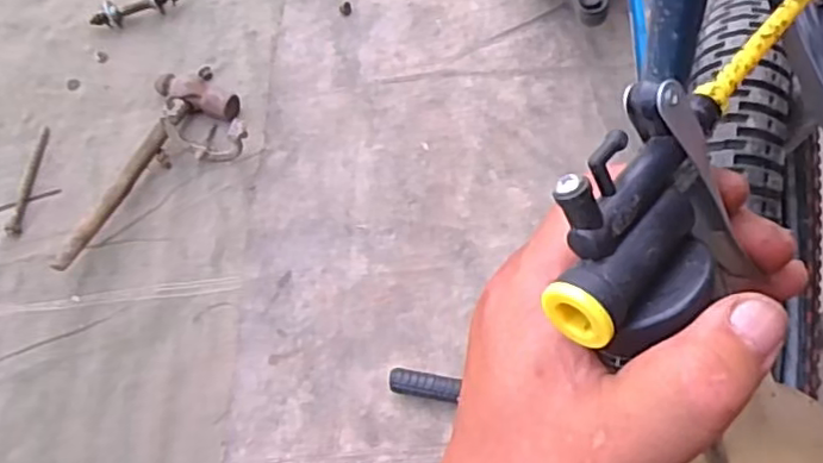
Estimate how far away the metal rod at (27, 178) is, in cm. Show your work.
Opposite edges: (49, 127), (10, 237)
Actual span ≈ 15.9 cm
Apparent span = √((49 − 10)² + (237 − 127)²) = 117 px
Focal length ≈ 740 px
Distance from the camera = focal length × actual span ÷ apparent span = 740 × 15.9 ÷ 117 = 100.6 cm
